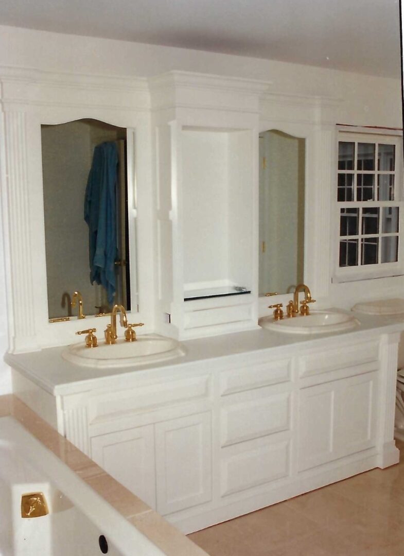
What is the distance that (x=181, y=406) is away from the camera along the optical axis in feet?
7.95

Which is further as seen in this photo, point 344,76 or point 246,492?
point 344,76

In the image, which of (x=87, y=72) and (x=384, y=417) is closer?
(x=87, y=72)

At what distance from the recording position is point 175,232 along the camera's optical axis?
262cm

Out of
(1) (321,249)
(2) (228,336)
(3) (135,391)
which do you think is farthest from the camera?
(1) (321,249)

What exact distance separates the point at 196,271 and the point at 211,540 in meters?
1.16

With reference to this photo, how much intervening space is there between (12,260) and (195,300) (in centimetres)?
78

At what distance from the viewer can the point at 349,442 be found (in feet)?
9.77

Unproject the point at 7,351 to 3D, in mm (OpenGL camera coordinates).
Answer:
(-774, -292, -2477)

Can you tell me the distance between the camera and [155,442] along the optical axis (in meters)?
2.38

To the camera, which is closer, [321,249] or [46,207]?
[46,207]

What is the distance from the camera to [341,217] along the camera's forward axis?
345 centimetres

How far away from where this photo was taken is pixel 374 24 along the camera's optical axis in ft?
7.93

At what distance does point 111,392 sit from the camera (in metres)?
2.25

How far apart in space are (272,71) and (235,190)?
653 mm

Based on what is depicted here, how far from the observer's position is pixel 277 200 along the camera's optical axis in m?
3.16

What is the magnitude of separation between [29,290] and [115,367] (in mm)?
498

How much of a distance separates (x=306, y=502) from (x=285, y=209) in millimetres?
1417

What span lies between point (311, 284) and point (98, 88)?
1.50 m

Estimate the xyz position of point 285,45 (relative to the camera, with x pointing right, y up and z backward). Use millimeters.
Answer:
(369, 1025, -2740)

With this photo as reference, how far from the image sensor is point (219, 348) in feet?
8.39

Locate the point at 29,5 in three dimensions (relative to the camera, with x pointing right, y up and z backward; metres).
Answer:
(-0.60, 0.94, -2.14)

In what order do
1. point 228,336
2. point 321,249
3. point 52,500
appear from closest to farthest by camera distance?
point 52,500 → point 228,336 → point 321,249
